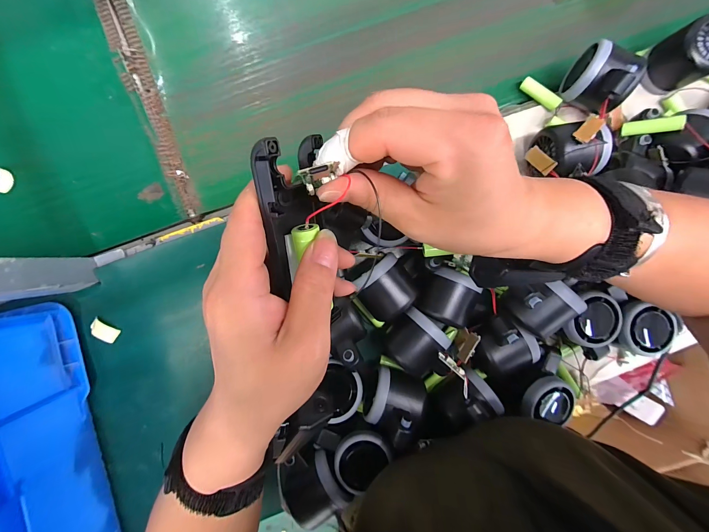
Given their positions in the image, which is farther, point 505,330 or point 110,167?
point 110,167

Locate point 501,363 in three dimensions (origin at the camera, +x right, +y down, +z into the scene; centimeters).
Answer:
(14.9, 9.8, 30.0)

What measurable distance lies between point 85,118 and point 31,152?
77 mm

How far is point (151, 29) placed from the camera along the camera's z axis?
0.327m

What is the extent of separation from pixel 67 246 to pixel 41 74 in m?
0.196

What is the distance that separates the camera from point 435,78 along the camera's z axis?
1.144 feet

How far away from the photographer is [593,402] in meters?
0.939

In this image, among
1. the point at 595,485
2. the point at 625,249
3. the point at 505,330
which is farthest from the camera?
the point at 505,330

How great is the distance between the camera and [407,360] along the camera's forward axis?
0.294 metres

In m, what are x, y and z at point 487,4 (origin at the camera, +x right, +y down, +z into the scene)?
(0.160, -0.315, 0.359)

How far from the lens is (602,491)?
0.590 feet

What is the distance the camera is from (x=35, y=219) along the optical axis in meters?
0.345

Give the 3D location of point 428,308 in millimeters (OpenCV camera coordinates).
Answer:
(77, 45, 311)

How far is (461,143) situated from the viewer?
0.349 feet

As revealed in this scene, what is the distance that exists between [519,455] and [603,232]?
0.162m

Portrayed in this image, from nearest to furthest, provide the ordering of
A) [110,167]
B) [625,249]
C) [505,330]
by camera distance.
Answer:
[625,249] < [505,330] < [110,167]

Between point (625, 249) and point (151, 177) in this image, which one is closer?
point (625, 249)

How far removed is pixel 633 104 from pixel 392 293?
400mm

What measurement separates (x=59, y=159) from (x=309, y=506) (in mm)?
469

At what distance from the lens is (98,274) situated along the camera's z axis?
0.326 metres

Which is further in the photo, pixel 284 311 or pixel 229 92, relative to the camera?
pixel 229 92

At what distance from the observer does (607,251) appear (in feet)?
0.527

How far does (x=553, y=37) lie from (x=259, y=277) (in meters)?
0.458
